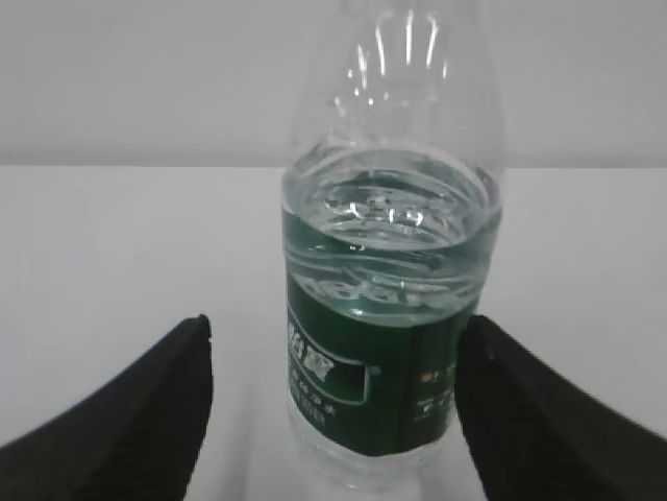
Prompt: camera to the surface at (129, 38) distance pls
Measure in metres.
Response: 0.326

Prompt: Point to a bottle, then give the depth in metres.
Response: (391, 303), 0.128 metres

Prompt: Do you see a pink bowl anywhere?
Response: no

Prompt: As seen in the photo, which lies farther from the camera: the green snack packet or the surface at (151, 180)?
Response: not found

